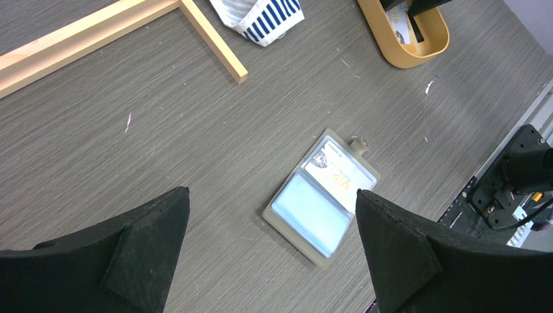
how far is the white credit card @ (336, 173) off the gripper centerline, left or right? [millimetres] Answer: Probably 83 millimetres right.
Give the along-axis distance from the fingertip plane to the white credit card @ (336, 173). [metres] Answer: Roughly 0.144 metres.
